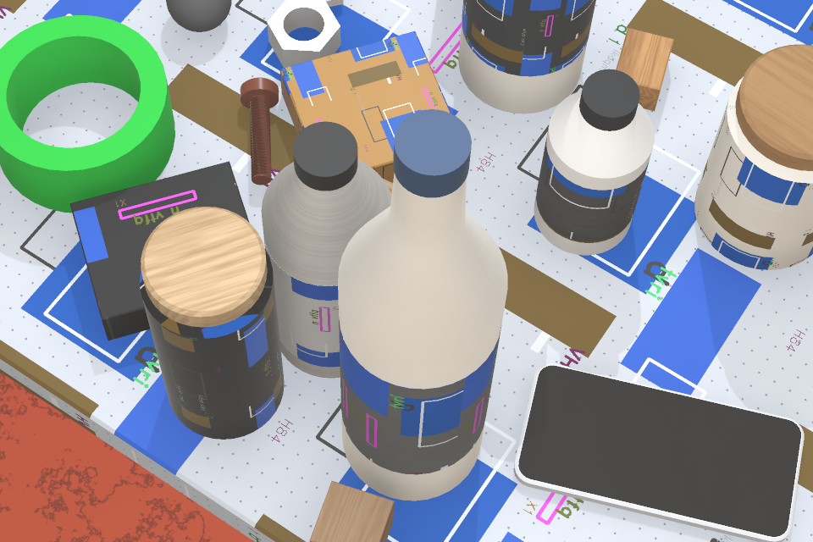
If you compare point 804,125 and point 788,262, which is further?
point 788,262

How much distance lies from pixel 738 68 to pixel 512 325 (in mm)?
228

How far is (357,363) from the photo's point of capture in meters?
0.767

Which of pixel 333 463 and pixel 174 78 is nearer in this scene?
pixel 333 463

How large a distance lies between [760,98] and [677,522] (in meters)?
0.228

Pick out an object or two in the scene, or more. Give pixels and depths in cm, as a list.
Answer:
- nut (299, 19): 102.5 cm
- bolt (260, 106): 98.7 cm

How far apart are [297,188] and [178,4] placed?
0.257m

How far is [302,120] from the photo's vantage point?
96.9 centimetres

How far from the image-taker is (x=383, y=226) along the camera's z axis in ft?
2.314

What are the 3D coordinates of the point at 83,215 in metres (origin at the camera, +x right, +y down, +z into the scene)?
(-0.181, -0.031, 0.937)

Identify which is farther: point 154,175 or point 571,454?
point 154,175

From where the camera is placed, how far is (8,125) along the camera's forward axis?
939mm

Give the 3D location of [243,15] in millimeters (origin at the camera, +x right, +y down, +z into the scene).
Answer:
(-101, -158, 1036)

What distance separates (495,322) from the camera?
0.739 m

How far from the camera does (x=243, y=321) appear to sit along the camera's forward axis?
0.789m

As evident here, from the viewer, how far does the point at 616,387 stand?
91.7 centimetres

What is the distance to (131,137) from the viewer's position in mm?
937

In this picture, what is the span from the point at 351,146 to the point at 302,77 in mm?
219
